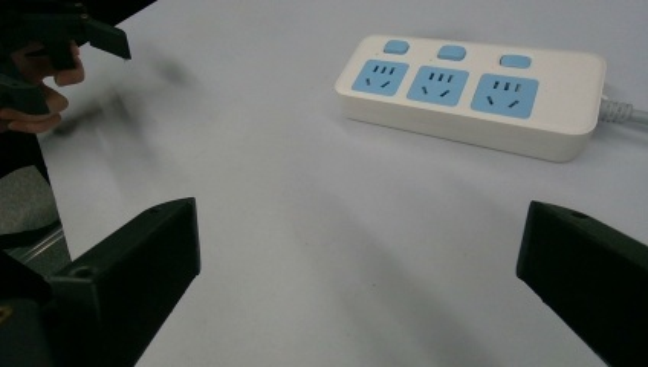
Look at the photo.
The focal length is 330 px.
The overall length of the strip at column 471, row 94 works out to 6.5 inches.
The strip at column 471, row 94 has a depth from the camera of 8.5 inches.
